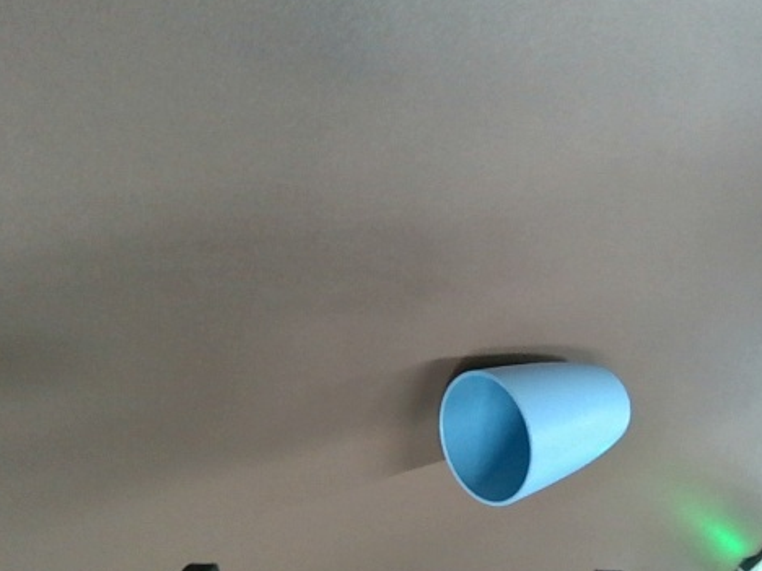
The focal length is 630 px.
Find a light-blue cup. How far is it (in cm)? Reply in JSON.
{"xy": [503, 436], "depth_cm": 40.4}
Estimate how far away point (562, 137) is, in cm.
32.9
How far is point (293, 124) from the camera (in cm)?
25.1
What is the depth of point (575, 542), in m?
0.572
